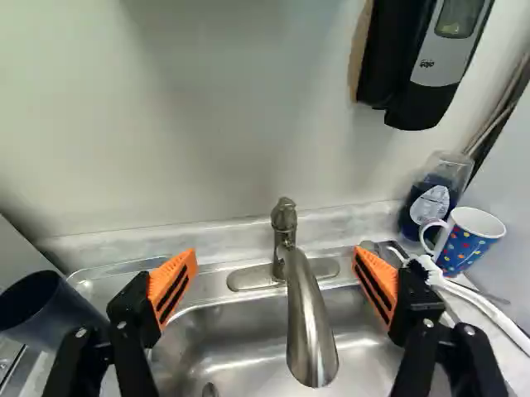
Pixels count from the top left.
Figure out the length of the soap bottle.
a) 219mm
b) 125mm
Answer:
a
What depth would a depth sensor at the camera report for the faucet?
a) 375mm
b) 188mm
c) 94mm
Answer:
b
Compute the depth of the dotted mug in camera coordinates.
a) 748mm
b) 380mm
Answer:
b
